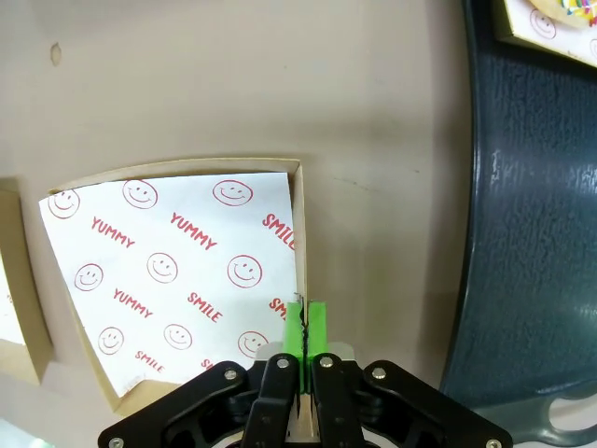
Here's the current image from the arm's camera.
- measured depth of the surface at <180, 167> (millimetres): 158
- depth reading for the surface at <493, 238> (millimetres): 150
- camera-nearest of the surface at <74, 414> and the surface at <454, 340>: surface at <454, 340>
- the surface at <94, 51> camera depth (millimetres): 148
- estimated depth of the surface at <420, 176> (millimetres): 153
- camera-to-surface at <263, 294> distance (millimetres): 161
